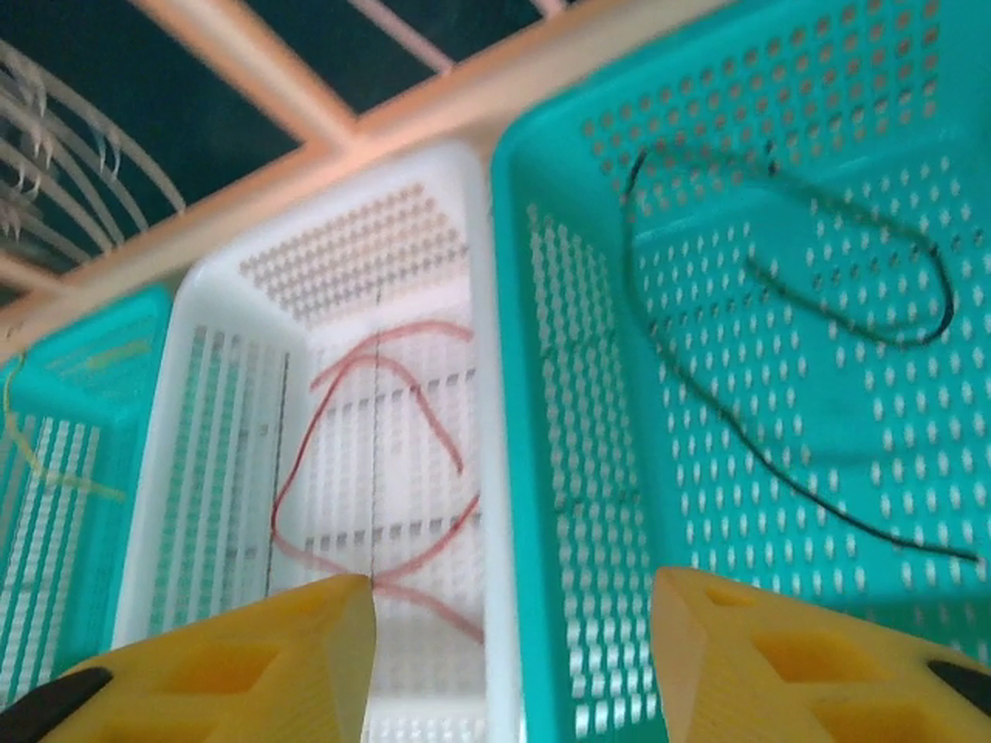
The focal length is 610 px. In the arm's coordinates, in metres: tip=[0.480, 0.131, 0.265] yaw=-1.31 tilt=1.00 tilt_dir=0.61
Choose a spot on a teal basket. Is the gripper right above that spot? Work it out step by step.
Teal basket: pixel (858, 99)
Spot straight below the gripper: (759, 646)
Offset right in the image: about 0.104 m
Offset up in the image: about 0.251 m
Image right, in the arm's axes = (cos(yaw), sin(yaw)) = (cos(-1.31), sin(-1.31)) = (0.258, -0.966)
Image up, in the arm's axes = (-sin(yaw), cos(yaw)) = (0.966, 0.258)
Move = offset right * image right + offset up * image up = 0.104 * (0.258, -0.966) + 0.251 * (0.966, 0.258) = (0.269, -0.036) m
Goal = tip + move = (0.480, 0.131) + (0.269, -0.036) = (0.749, 0.095) m
Distance to move = sqrt(0.269^2 + (-0.036)^2) = 0.271 m
Lined up (within 0.02 m)? 0.271 >= 0.02, so no
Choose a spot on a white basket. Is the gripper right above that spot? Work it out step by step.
White basket: pixel (373, 256)
Spot straight below the gripper: (759, 646)
Offset right in the image: about -0.198 m
Offset up in the image: about 0.257 m
Image right, in the arm's axes = (cos(yaw), sin(yaw)) = (cos(-1.31), sin(-1.31)) = (0.258, -0.966)
Image up, in the arm's axes = (-sin(yaw), cos(yaw)) = (0.966, 0.258)
Move = offset right * image right + offset up * image up = -0.198 * (0.258, -0.966) + 0.257 * (0.966, 0.258) = (0.197, 0.258) m
Goal = tip + move = (0.480, 0.131) + (0.197, 0.258) = (0.677, 0.389) m
Distance to move = sqrt(0.197^2 + 0.258^2) = 0.325 m
Lined up (within 0.02 m)? 0.325 >= 0.02, so no
